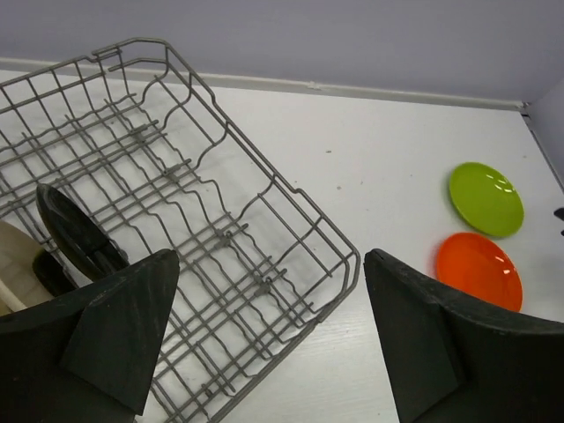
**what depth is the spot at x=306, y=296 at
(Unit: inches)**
18.3 in

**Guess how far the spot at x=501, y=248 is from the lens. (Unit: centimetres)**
58.5 cm

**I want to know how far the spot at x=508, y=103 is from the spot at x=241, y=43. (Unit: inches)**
25.1 in

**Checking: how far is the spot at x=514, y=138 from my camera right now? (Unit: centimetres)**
73.0 cm

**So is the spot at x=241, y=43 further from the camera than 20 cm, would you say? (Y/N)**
Y

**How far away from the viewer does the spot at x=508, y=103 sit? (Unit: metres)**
0.797 m

